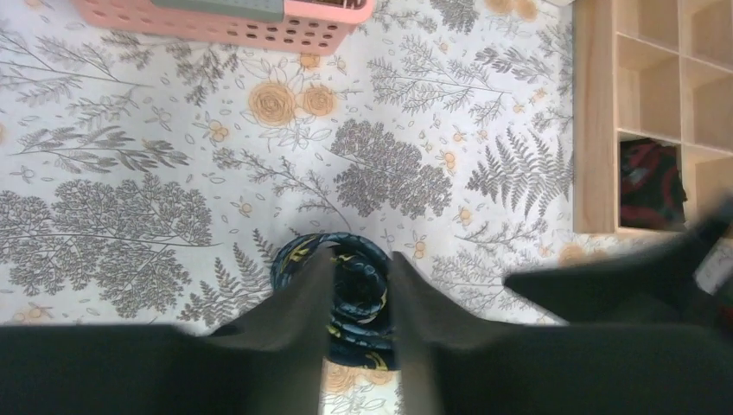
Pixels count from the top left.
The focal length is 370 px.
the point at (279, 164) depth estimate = 31.9 cm.
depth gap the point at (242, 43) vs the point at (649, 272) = 14.9 cm.
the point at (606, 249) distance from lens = 44.3 cm.
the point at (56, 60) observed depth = 26.9 cm.
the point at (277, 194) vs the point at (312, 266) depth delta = 19.2 cm.
